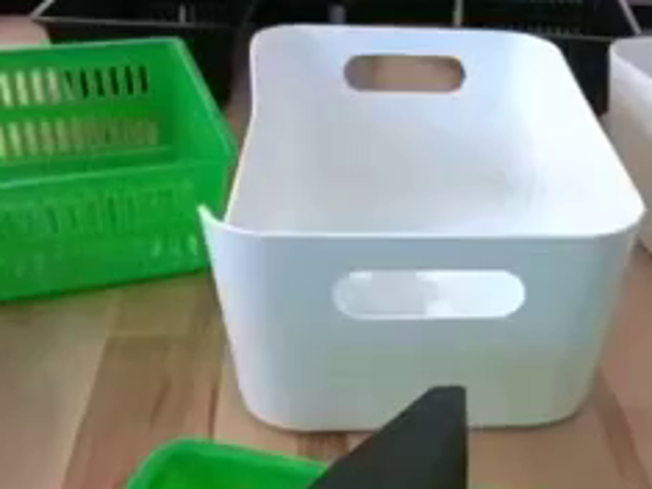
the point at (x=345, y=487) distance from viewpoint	0.08 metres.
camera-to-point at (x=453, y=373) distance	0.29 metres.
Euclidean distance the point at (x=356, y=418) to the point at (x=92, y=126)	0.25 metres.
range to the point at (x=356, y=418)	0.31 metres.
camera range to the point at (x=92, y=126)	0.49 metres.
